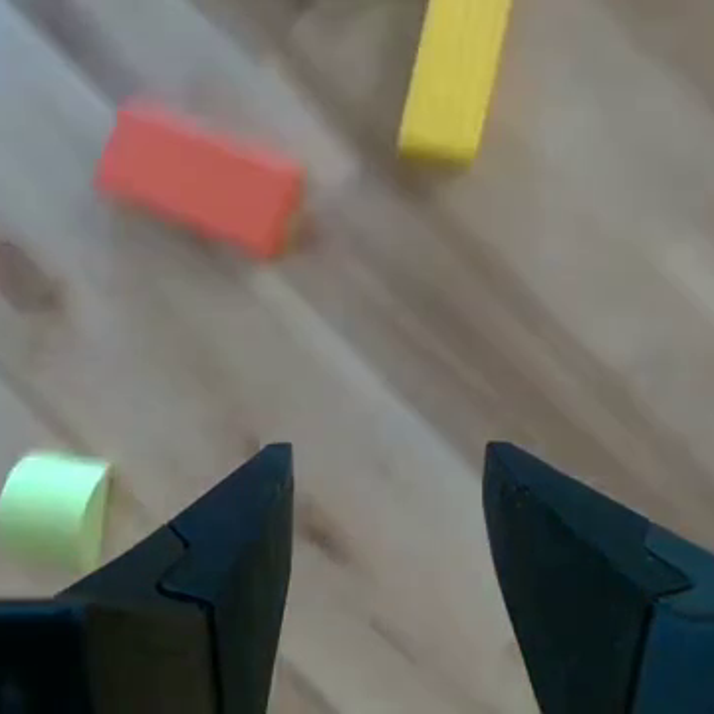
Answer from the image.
**Question:** Break down the path from the hand to the red block into its three gripper-frame parts. Give it in metres. A rough figure will do. Answer in JSON. Positive means right and up and forward.
**Answer:** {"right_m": -0.05, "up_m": 0.04, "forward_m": 0.11}

**Question:** relative position of the green cylinder wrt fingertips in gripper coords
Give it in metres. A rough figure will do. Answer in JSON. Positive means right and up and forward.
**Answer:** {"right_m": -0.10, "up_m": -0.06, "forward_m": 0.08}

**Question:** how far do I still have to push forward to be even with the yellow bar
Give it in metres. A rough figure will do. Answer in JSON.
**Answer:** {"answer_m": 0.12}

**Question:** How far above or below the gripper's pointing line is the yellow bar in the wrist camera image, in metres? A rough figure will do. Answer in JSON. Use signs: + is up.
**Answer:** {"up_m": 0.07}

